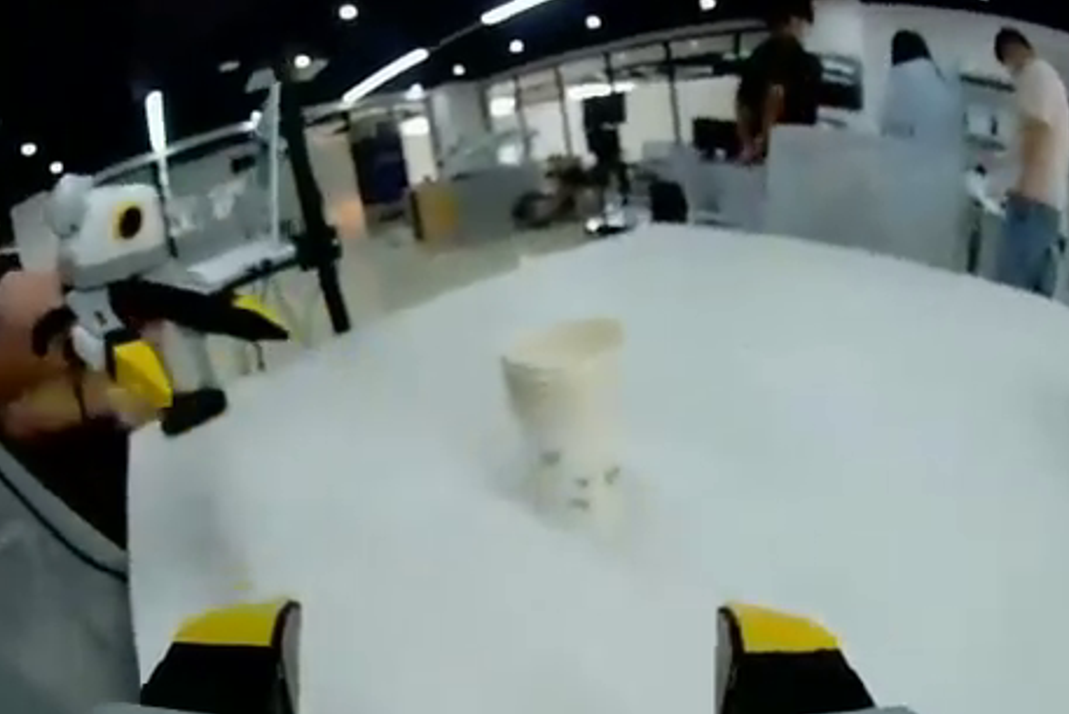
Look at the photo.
| object width the white paper cup | 58 millimeters |
| range to the dark tripod pole at [319, 244] | 789 millimeters |
| length (the white paper cup) | 125 millimeters |
